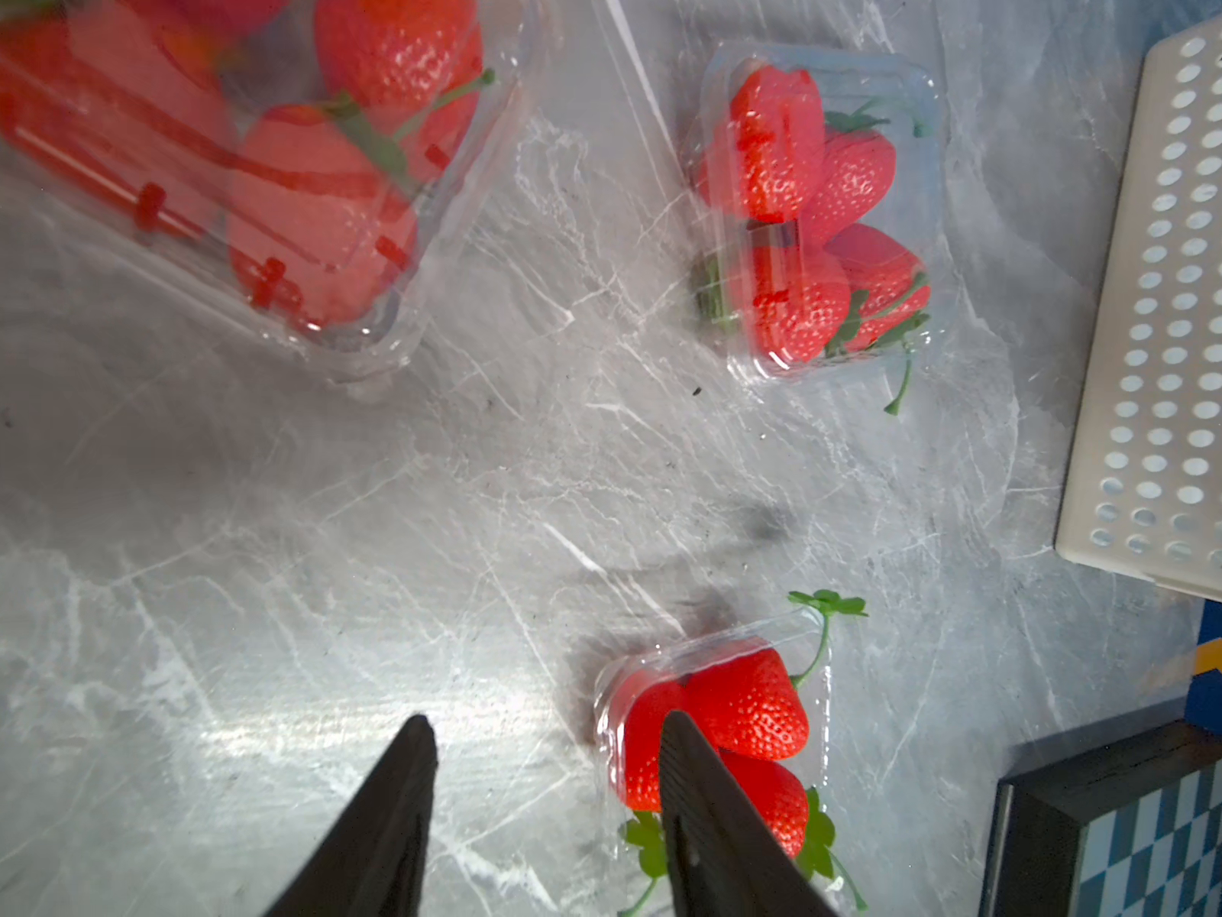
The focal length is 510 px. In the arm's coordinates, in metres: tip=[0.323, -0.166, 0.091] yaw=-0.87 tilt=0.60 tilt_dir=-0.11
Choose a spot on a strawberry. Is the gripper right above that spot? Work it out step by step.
Strawberry: pixel (747, 711)
Going straight down, the gripper lands at: (447, 604)
Gap right in the image ~ 0.104 m
Gap up in the image ~ -0.046 m
Image right, in the arm's axes = (cos(yaw), sin(yaw)) = (cos(-0.87), sin(-0.87)) = (0.645, -0.764)
Image up, in the arm's axes = (-sin(yaw), cos(yaw)) = (0.764, 0.645)
Move = gap right * image right + gap up * image up = 0.104 * (0.645, -0.764) + (-0.046) * (0.764, 0.645) = (0.032, -0.109) m
Goal = tip + move = (0.323, -0.166) + (0.032, -0.109) = (0.355, -0.275) m
Distance to move = sqrt(0.032**2 + (-0.109)**2) = 0.114 m
Lined up (within 0.02 m)? 0.114 >= 0.02, so no
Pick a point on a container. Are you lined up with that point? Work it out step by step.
Container: pixel (273, 144)
Going straight down, the gripper lands at: (447, 604)
Gap right in the image ~ -0.043 m
Gap up in the image ~ 0.107 m
Image right, in the arm's axes = (cos(yaw), sin(yaw)) = (cos(-0.87), sin(-0.87)) = (0.645, -0.764)
Image up, in the arm's axes = (-sin(yaw), cos(yaw)) = (0.764, 0.645)
Move = gap right * image right + gap up * image up = -0.043 * (0.645, -0.764) + 0.107 * (0.764, 0.645) = (0.054, 0.102) m
Goal = tip + move = (0.323, -0.166) + (0.054, 0.102) = (0.377, -0.064) m
Distance to move = sqrt(0.054**2 + 0.102**2) = 0.115 m
Lined up (within 0.02 m)? 0.115 >= 0.02, so no
